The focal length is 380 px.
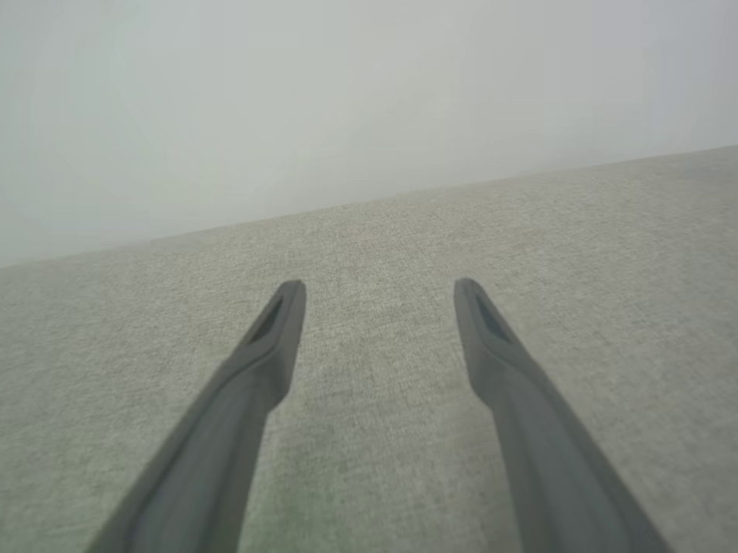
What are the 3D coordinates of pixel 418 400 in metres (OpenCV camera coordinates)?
(0.018, 0.043, 0.132)

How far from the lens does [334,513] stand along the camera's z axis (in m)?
0.106

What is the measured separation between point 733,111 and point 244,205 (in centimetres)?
72.2

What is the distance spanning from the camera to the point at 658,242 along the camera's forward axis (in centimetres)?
19.4

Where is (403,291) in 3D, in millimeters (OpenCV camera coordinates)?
(18, 7, 185)

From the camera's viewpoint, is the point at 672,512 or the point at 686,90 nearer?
the point at 672,512

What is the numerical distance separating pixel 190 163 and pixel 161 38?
12.5 centimetres

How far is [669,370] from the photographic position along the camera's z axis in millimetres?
126

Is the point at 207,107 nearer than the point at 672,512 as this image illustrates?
No

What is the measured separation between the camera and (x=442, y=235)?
0.755 feet

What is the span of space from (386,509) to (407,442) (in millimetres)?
21

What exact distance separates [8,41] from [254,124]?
9.08 inches

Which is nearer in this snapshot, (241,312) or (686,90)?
(241,312)

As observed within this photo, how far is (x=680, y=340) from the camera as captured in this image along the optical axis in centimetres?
13.6

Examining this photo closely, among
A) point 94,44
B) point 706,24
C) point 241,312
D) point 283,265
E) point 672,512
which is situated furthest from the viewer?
point 706,24

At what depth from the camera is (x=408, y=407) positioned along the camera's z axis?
130 millimetres

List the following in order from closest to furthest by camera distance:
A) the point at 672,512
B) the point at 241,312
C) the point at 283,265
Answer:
the point at 672,512, the point at 241,312, the point at 283,265

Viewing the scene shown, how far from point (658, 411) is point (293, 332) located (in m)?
0.118

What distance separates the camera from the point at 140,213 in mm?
456

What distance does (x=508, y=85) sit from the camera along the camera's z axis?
0.436 metres

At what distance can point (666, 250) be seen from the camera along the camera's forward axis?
0.612ft

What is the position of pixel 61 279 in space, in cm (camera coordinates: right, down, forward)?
(-19.3, 0.2, 24.5)

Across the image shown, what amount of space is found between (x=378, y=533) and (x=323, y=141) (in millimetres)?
412
